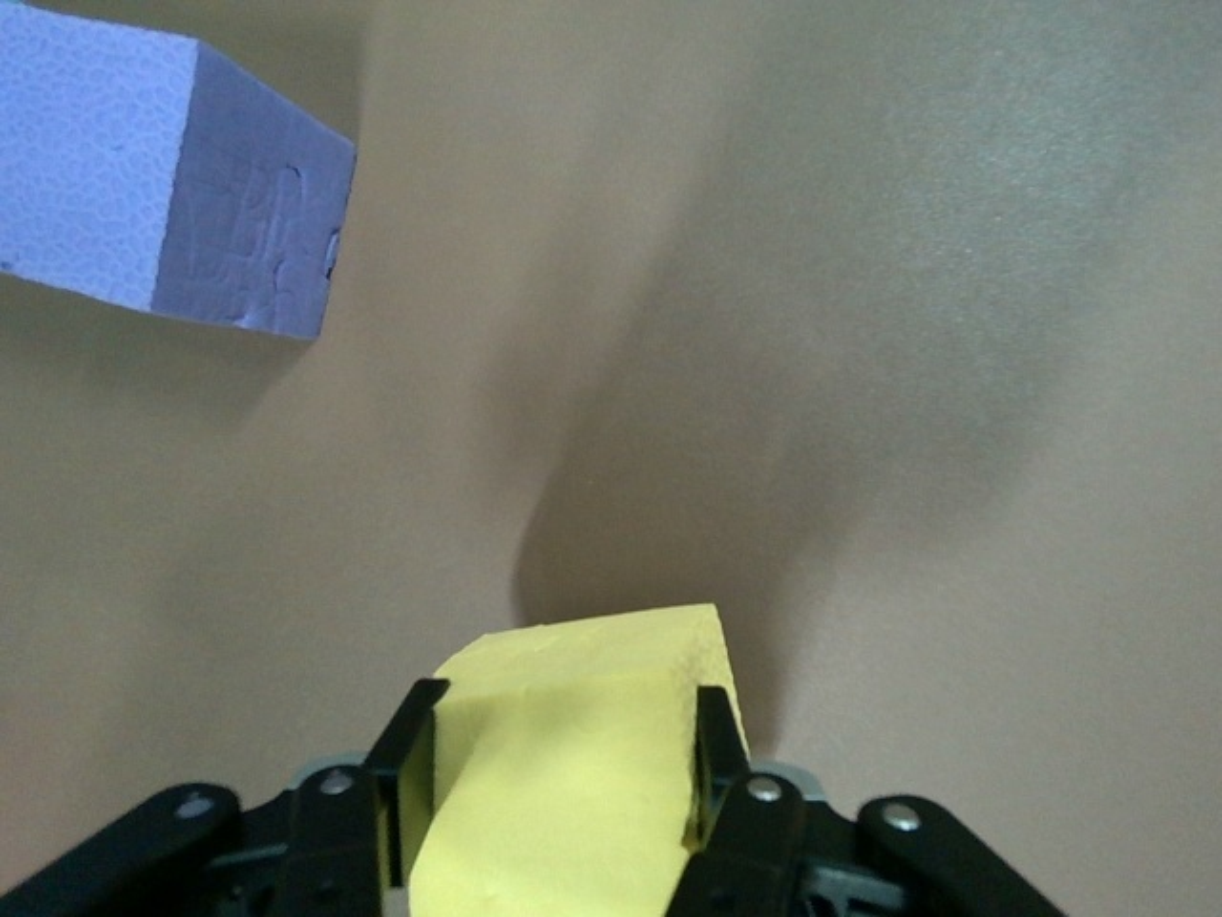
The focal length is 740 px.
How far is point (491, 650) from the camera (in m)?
0.172
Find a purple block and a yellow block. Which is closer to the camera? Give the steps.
Purple block: pixel (172, 190), depth ≈ 16.1 cm
Yellow block: pixel (566, 721), depth ≈ 13.3 cm
Depths: 13.3 < 16.1
Answer: yellow block
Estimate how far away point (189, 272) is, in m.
0.171
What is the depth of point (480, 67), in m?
0.205
